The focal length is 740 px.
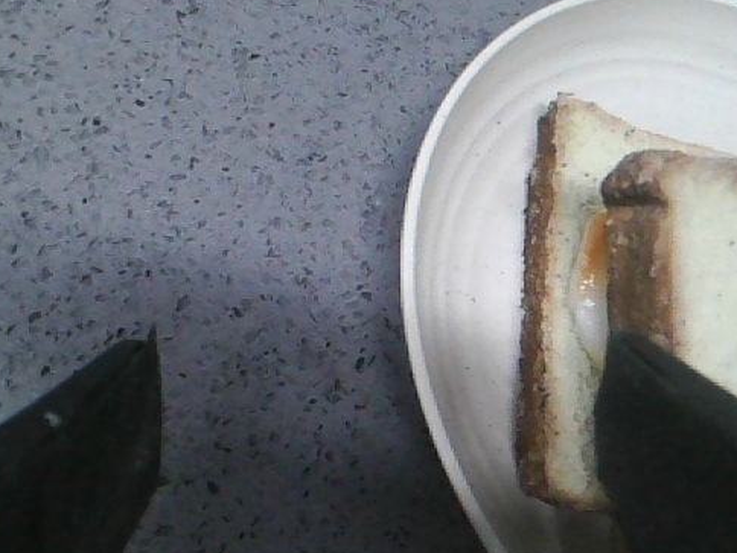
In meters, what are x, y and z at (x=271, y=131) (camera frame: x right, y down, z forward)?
(-0.026, -0.039, 0.200)

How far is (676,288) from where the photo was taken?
157mm

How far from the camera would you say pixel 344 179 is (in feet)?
0.67

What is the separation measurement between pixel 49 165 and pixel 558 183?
0.13m

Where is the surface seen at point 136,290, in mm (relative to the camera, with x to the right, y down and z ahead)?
(-55, 3, 179)

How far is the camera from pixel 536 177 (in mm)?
208

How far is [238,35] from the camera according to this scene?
0.20 meters

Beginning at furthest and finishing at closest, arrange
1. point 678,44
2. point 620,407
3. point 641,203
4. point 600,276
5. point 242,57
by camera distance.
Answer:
point 678,44 > point 242,57 > point 600,276 > point 641,203 > point 620,407

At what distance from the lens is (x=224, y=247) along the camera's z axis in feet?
0.62

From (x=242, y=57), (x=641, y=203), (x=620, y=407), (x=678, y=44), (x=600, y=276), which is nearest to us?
(x=620, y=407)

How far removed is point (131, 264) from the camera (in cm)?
18.1

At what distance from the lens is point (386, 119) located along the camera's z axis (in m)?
0.21

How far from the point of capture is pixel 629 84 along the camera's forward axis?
232 mm

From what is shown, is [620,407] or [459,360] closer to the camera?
[620,407]

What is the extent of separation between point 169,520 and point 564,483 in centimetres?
8.9

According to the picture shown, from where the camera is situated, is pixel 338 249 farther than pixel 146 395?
Yes

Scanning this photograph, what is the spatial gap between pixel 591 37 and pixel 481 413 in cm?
11.6

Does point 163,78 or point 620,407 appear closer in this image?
point 620,407

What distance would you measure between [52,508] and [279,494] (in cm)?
10.0

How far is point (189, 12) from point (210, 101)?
2.8cm

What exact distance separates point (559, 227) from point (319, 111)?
73 millimetres

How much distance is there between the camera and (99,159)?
0.18 m

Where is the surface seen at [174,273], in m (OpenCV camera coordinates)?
(-0.047, -0.001, 0.183)
